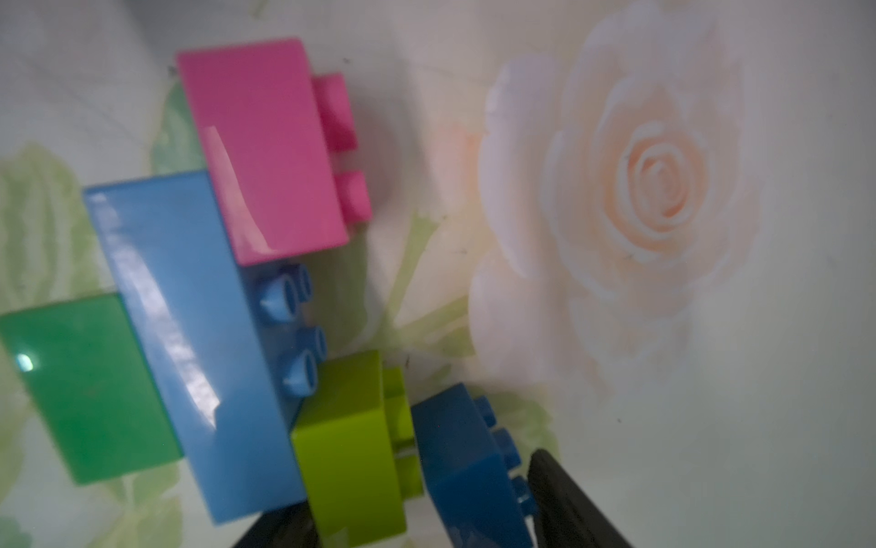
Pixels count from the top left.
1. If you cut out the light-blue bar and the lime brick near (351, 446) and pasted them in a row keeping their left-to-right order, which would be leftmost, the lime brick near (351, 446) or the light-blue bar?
the light-blue bar
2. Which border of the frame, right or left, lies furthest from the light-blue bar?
right
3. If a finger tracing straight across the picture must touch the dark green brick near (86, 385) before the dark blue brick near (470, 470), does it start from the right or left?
left
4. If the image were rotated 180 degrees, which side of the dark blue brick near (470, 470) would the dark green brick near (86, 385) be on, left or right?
right
